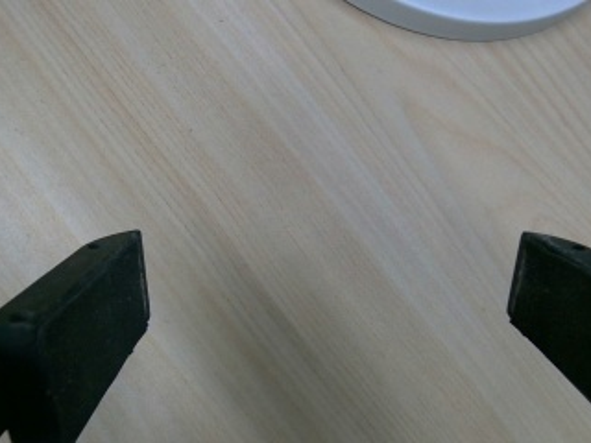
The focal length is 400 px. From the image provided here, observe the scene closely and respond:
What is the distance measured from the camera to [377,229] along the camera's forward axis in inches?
6.21

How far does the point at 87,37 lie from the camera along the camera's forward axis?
149 millimetres

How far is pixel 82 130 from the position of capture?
0.14 meters

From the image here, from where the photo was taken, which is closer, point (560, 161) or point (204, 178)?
point (204, 178)

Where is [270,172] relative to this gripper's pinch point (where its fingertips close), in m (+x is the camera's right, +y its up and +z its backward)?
(-0.018, 0.025, -0.041)

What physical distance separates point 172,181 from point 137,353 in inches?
2.41

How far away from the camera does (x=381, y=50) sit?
16.9cm

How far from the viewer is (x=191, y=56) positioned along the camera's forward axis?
155mm

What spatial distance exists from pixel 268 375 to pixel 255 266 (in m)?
0.04

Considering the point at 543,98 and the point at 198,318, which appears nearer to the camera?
the point at 198,318

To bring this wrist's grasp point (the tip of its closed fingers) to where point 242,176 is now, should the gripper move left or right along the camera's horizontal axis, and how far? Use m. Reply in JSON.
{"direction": "left", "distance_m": 0.028}

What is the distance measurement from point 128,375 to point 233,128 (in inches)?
3.77

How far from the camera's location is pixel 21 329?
5.6 centimetres

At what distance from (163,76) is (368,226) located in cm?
9.7

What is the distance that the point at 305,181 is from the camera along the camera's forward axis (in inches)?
6.12

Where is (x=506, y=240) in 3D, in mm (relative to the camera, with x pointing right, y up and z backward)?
(88, -8, -167)

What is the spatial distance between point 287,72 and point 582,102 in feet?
0.45

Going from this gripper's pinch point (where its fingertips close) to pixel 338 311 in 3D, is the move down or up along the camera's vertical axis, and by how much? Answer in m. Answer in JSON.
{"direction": "down", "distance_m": 0.027}

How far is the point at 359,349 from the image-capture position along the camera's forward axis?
0.493 feet

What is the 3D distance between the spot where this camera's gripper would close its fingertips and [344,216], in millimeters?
46

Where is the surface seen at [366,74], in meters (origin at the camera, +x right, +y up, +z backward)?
(0.029, 0.061, -0.166)

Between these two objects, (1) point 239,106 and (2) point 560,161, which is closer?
(1) point 239,106

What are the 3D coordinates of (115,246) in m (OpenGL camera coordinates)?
(-0.037, -0.005, -0.081)

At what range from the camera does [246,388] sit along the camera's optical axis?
0.14 m

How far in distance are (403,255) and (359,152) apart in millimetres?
45
